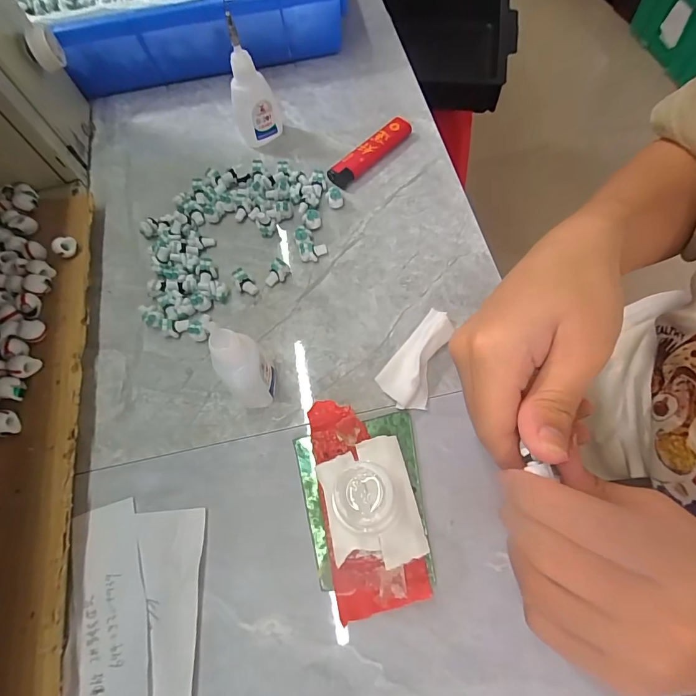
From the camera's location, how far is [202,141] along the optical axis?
347mm

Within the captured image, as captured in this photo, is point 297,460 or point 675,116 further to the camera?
point 675,116

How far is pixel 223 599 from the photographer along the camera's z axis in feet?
0.668

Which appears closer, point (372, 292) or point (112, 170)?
point (372, 292)

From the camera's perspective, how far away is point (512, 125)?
1709 mm

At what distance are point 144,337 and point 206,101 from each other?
241 millimetres

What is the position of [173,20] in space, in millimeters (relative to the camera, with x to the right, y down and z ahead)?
(-142, -266, 325)

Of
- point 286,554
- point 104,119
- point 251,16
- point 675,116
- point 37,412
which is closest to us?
point 286,554

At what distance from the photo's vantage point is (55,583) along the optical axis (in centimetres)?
19.7

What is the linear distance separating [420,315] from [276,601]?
0.594 feet

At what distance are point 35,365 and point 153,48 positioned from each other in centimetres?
28.8

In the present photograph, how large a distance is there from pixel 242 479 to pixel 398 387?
10.4 cm

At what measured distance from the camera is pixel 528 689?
7.05 inches

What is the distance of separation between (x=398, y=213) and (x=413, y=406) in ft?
0.484

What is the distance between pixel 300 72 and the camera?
1.225ft

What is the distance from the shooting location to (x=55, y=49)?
29.3 cm

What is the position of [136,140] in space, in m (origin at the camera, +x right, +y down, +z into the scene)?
(-0.187, -0.184, 0.354)

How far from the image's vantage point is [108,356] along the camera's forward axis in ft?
0.880

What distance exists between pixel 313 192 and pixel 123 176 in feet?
0.564

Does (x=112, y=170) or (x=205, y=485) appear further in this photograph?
(x=112, y=170)

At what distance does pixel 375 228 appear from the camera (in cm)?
29.2

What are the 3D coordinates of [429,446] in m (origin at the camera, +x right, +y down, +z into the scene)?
(0.046, 0.056, 0.225)

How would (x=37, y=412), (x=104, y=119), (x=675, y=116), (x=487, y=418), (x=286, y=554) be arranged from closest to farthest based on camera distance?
(x=487, y=418)
(x=286, y=554)
(x=37, y=412)
(x=675, y=116)
(x=104, y=119)
